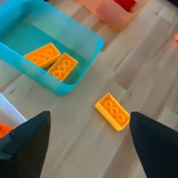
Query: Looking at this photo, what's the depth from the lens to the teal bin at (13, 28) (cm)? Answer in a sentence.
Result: The teal bin at (13, 28) lies at roughly 35.5 centimetres from the camera.
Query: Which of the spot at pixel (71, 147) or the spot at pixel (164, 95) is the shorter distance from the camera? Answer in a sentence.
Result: For the spot at pixel (71, 147) versus the spot at pixel (164, 95), closer to the camera is the spot at pixel (71, 147).
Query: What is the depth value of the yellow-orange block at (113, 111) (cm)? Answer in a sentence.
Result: Along the camera's viewing axis, the yellow-orange block at (113, 111) is 33.2 centimetres out.
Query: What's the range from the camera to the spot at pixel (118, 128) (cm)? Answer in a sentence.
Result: The spot at pixel (118, 128) has a depth from the camera of 32.3 centimetres.
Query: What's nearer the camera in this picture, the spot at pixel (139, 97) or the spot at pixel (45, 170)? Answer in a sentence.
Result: Of the spot at pixel (45, 170) and the spot at pixel (139, 97), the one nearer the lens is the spot at pixel (45, 170).
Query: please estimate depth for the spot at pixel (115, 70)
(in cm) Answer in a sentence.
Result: Looking through the camera, the spot at pixel (115, 70) is about 39.1 centimetres away.
